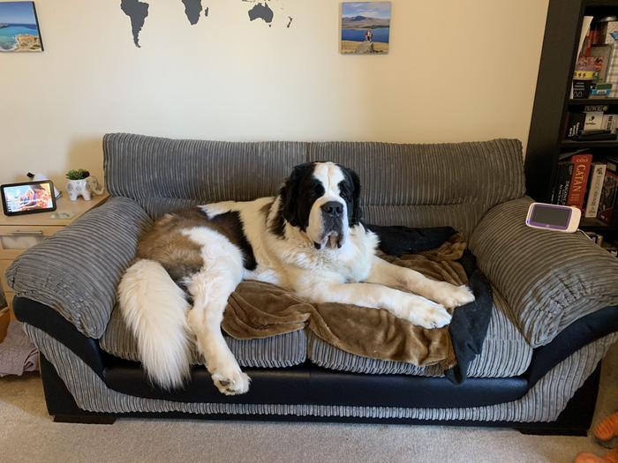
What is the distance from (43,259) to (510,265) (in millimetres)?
1800

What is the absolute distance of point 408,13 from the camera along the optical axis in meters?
2.50

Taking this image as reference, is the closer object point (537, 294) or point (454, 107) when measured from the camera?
point (537, 294)

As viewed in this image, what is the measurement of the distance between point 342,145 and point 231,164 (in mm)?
577

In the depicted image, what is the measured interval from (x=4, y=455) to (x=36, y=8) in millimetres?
2207

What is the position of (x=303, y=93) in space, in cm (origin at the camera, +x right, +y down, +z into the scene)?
(-3, -78, 266)

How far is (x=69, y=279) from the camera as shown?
5.62ft

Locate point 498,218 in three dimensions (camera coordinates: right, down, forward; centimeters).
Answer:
(89, -6, 223)

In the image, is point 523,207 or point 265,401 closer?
point 265,401

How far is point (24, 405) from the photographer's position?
2.04m

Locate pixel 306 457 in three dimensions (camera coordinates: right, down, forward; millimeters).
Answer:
(-8, 850, 1780)

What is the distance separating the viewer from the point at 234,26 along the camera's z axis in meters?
2.54

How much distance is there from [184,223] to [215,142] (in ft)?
1.92

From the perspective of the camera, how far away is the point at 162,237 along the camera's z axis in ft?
6.73

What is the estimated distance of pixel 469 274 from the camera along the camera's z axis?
209cm

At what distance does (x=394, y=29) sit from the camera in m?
2.53

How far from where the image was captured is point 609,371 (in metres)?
2.23

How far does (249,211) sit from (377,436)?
3.69 ft

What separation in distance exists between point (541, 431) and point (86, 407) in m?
1.80

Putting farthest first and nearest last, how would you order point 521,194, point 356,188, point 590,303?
point 521,194, point 356,188, point 590,303

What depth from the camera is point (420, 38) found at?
8.37 ft

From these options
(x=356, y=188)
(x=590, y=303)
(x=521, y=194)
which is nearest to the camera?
(x=590, y=303)

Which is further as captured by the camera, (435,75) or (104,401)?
(435,75)
